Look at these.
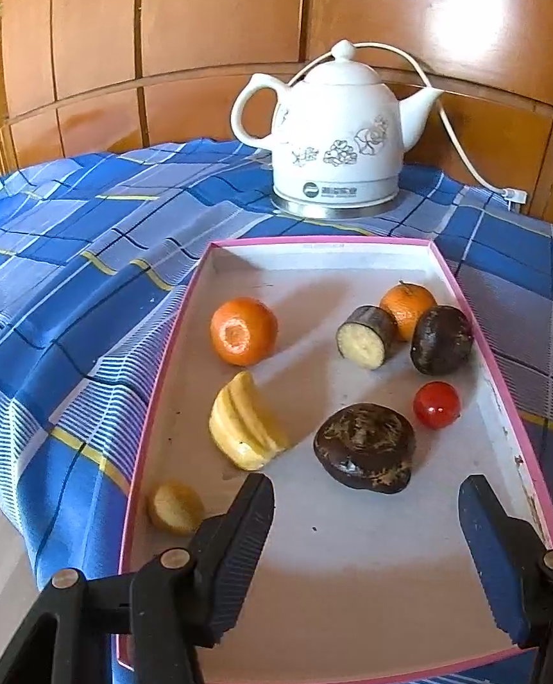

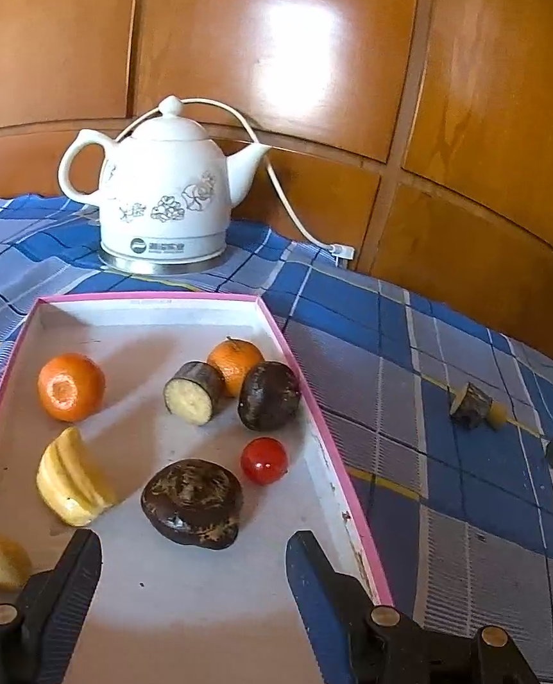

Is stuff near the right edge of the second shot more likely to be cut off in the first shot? Yes.
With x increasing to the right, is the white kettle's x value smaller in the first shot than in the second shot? No.
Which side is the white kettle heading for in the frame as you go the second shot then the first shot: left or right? Right.
